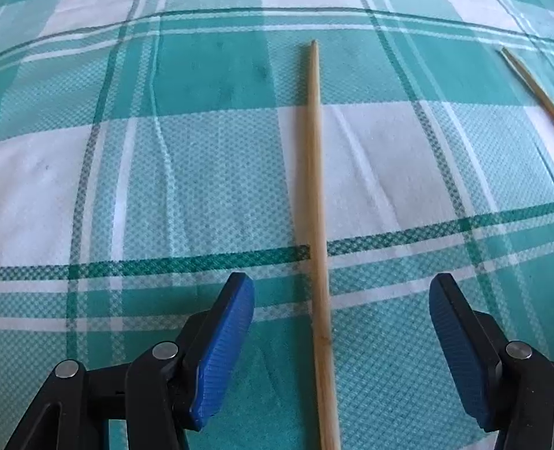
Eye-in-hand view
Operator: Now find how far pixel <469, 432> is from pixel <87, 211>. (Unit: centimeters) Format: JSON
Robot: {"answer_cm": 18.6}
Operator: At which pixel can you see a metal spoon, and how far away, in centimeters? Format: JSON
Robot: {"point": null, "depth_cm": null}
Operator: Where along the depth axis is the wooden chopstick at pixel <319, 211>, counting from the camera, in centimeters? Format: JSON
Robot: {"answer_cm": 15.2}
